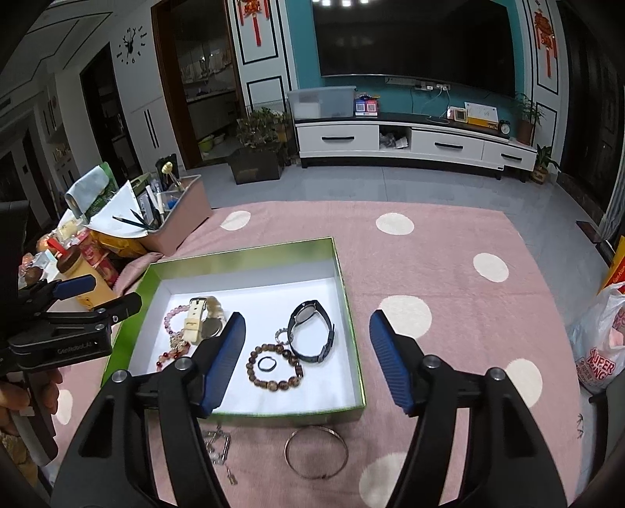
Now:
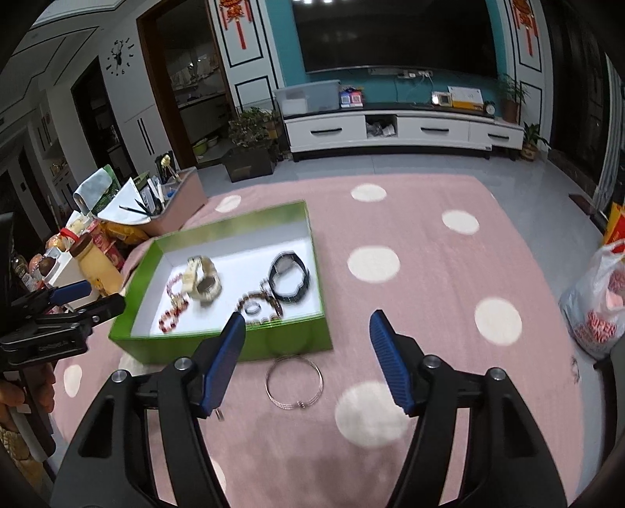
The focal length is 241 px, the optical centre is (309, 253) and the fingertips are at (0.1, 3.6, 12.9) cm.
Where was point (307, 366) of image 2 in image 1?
[331, 437]
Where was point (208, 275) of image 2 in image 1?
[213, 316]
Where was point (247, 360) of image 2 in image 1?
[263, 426]
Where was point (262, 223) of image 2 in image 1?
[279, 258]
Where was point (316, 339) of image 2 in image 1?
[342, 414]
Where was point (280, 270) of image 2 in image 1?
[300, 320]
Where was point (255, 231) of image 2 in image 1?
[270, 266]
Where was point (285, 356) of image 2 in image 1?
[307, 426]
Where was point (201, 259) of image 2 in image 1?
[206, 301]
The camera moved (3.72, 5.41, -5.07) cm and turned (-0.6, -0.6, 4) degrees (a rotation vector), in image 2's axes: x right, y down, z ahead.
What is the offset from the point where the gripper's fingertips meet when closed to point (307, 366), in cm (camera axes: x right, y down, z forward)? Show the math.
Match in image 1: (331, 437)
Lens distortion: too large to triangulate
Depth ≈ 23.7 cm
Right of the camera ≈ -0.2 cm
Down from the camera ≈ 12.0 cm
From the fingertips = (right, down, depth) − fingertips = (-0.2, 12.0, 23.7) − (0.1, 3.6, 12.9) = (-0.3, 8.4, 10.8) cm
Between the fingers? no
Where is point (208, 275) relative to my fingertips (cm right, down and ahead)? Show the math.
Match in image 1: (213, 316)
Lens distortion: too large to triangulate
Depth ≈ 34.8 cm
Right of the camera ≈ -15.6 cm
Down from the camera ≈ 3.4 cm
From the fingertips = (right, down, depth) − fingertips = (-15.6, 3.4, 34.8) − (0.1, 3.6, 12.9) = (-15.7, -0.2, 21.9) cm
Between the fingers? no
